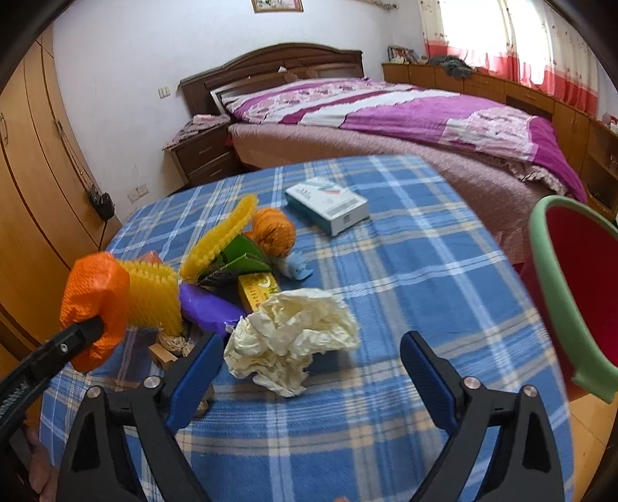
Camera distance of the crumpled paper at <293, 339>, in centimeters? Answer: ~11.7 centimeters
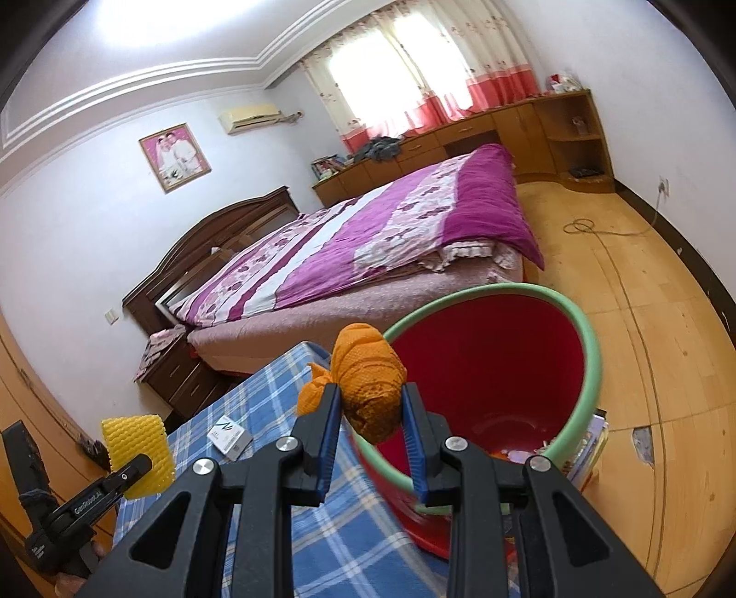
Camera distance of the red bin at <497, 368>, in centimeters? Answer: ~37.3 centimeters
